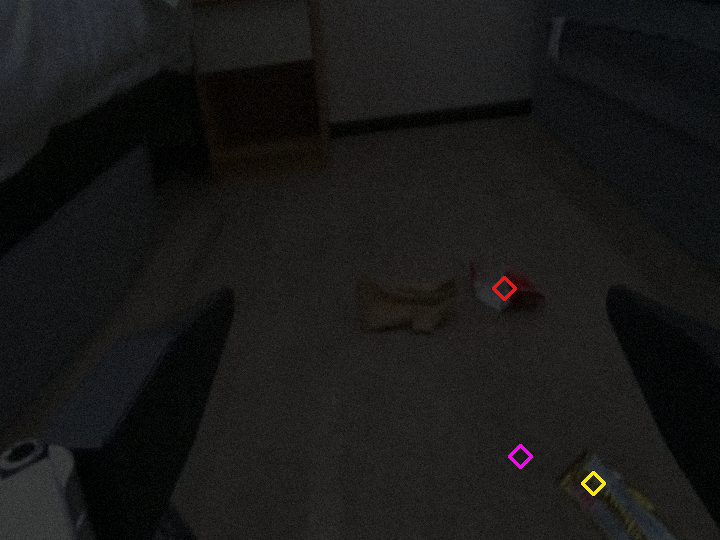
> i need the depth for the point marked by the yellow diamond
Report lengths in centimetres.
~50.0 cm.
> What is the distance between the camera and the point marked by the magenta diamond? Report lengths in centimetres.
~56.6 cm.
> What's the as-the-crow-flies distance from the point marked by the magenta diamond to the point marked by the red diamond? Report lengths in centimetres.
~29.0 cm.
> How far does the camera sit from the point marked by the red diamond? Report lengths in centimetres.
~80.4 cm.
